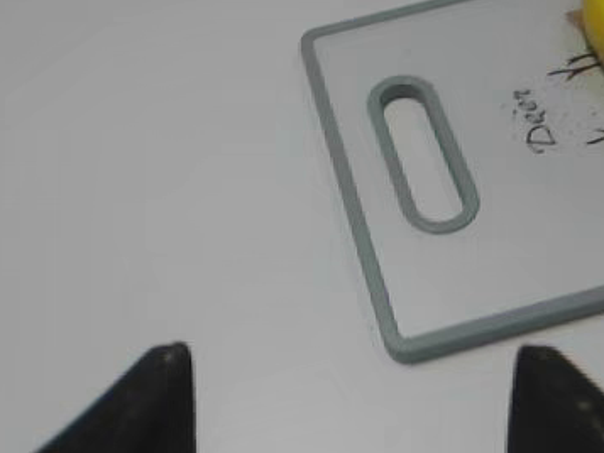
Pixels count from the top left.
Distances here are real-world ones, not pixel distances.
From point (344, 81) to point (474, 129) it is 83 mm.
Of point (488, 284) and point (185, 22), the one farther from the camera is point (185, 22).
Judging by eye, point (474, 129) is 447 mm from the camera.
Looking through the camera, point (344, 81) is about 481 mm away.
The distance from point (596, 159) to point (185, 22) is 274 mm.
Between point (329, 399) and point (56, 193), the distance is 200 mm.
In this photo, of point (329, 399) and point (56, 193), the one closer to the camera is point (329, 399).
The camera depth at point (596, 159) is 424 mm.
